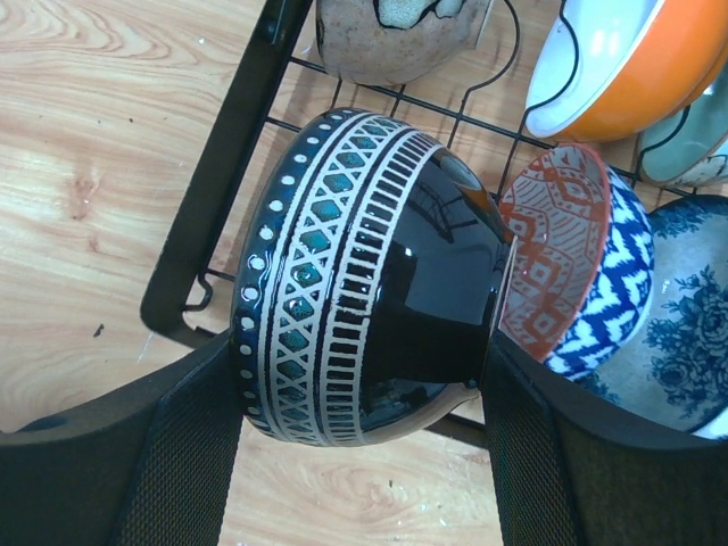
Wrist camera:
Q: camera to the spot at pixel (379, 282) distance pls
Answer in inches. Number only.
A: 4.5
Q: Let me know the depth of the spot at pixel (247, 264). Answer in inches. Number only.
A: 4.6
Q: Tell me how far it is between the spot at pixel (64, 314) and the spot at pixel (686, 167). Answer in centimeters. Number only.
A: 34.3
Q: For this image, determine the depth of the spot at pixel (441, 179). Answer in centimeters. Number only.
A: 12.7
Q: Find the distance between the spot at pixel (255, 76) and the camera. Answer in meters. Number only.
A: 0.244
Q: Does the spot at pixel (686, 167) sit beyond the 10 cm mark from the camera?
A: yes
